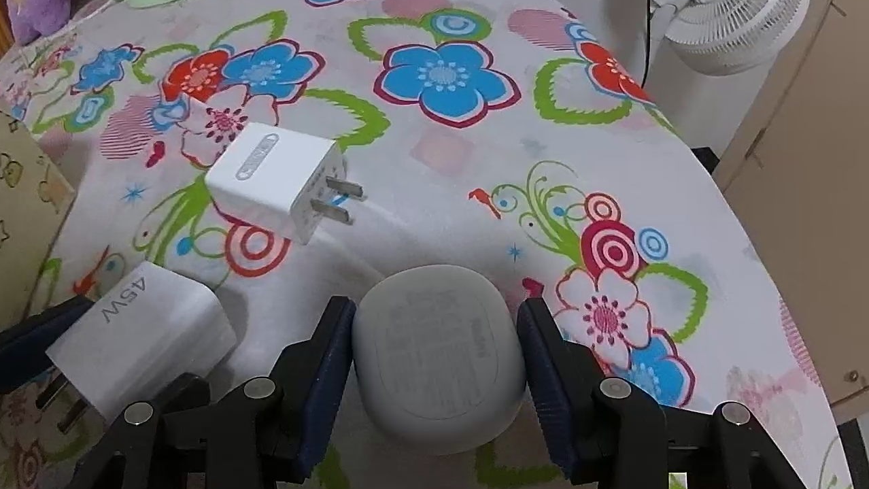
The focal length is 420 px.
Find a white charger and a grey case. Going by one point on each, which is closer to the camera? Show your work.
White charger: at (277, 189), depth ≈ 14.8 cm
Grey case: at (440, 359), depth ≈ 9.9 cm
Comparison: 9.9 < 14.8
Closer: grey case
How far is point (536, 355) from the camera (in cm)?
9.4
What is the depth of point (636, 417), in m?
0.064
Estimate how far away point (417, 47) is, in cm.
25.5
